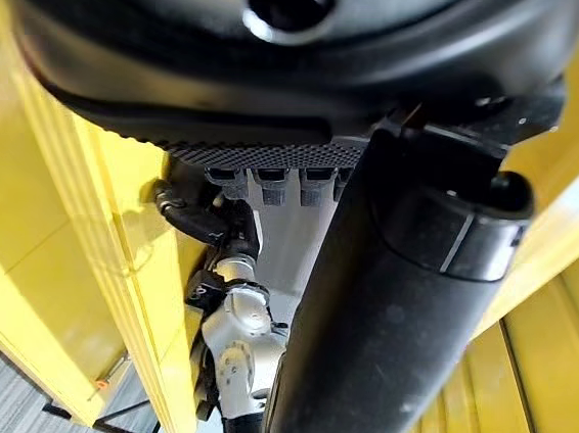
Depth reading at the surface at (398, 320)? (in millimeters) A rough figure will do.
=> around 63 mm
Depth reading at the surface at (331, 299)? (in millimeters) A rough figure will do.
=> around 70 mm
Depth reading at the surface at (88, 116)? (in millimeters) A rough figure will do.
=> around 68 mm
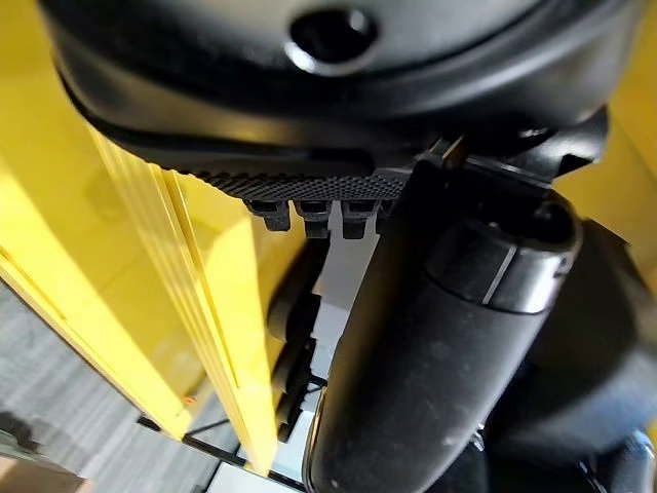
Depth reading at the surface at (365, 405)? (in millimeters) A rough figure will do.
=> around 78 mm
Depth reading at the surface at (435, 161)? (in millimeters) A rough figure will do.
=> around 61 mm
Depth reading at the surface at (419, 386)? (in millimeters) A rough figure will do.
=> around 69 mm
